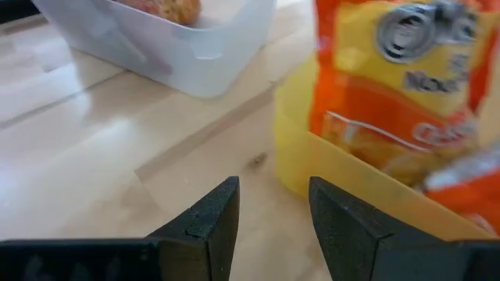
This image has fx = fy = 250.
Does hugging the right side of the frame give less or more clearance from the orange-and-yellow noodle packet seen at [405, 51] than hugging the left side?

less

Should a person facing the camera turn right to look at the orange-and-yellow noodle packet seen at [405, 51]?

no

